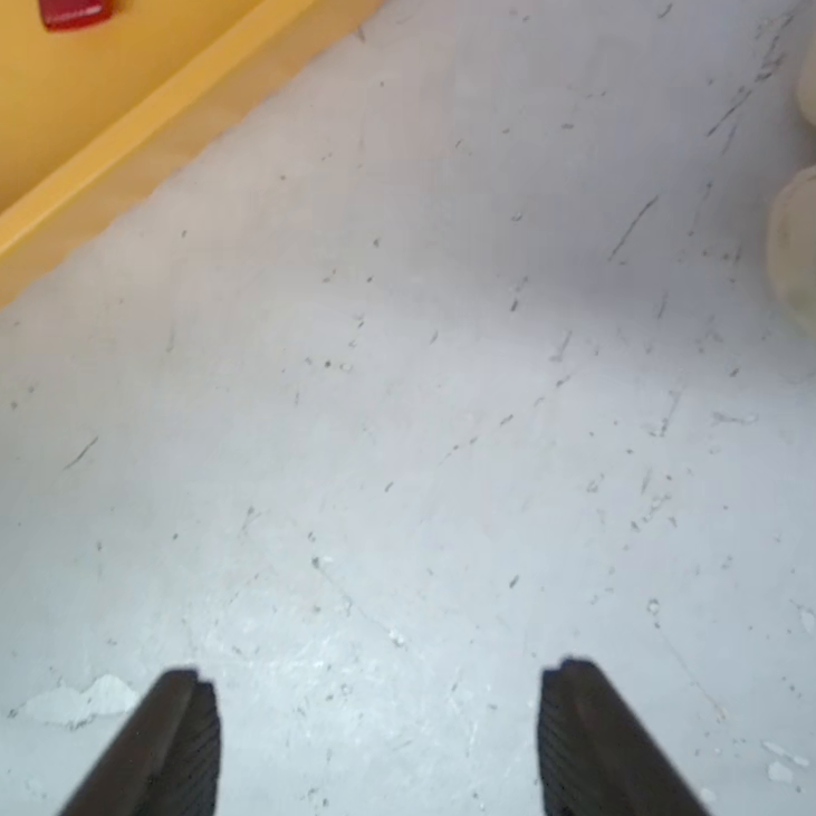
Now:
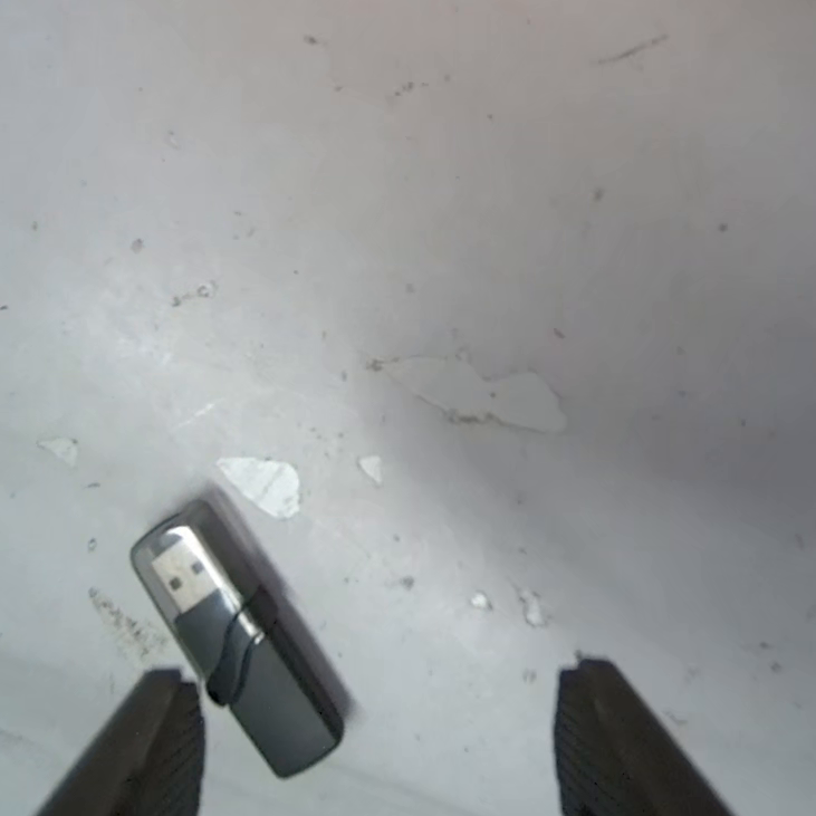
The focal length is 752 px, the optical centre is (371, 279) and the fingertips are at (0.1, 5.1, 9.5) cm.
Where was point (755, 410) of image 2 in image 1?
[240, 639]
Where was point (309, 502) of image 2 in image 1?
out of view
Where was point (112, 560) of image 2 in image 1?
out of view
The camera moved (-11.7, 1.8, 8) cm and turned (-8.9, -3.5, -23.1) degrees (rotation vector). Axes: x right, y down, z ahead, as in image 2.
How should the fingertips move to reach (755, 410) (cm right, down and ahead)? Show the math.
Match in image 1: (240, 639)
Lens distortion: small
With the camera's turn undone = (240, 639) rotated by (8.9, 3.5, 23.1) degrees = (192, 439)
Shift in x = 192 - 755 = -563 px
Pixels from centre = 192 - 371 = -179 px
Depth = (focal length × move right - pixels from centre × move ahead) / shift = (752 × (-11.7) - (-179) × 8) / (-563) = (-8798.4 - (-1432)) / (-563) = -7366.4 / (-563) = 13.1 cm
Right of the camera ≈ 6.7 cm
Down from the camera ≈ 2.1 cm
Offset = (right, down, depth) - fingertips = (6.7, 2.1, 13.1) - (0.1, 5.1, 9.5) = (6.6, -3.0, 3.6) cm
Between the fingers? no
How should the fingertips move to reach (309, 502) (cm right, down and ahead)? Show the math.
Match in image 1: out of view, so can't triangulate
Depth ≈ 15.2 cm
Right of the camera ≈ -1.2 cm
Down from the camera ≈ 4.2 cm
Offset = (right, down, depth) - fingertips = (-1.2, 4.2, 15.2) - (0.1, 5.1, 9.5) = (-1.3, -0.9, 5.7) cm
Between the fingers? no
